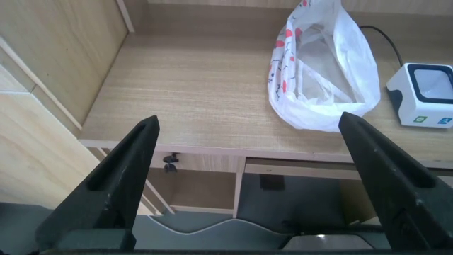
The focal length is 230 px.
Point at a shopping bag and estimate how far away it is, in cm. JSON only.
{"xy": [319, 71], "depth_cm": 51.9}
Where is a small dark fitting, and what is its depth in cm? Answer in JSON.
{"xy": [168, 162], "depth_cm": 47.3}
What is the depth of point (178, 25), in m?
0.618
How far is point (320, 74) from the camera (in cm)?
51.4
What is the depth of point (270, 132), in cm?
44.2
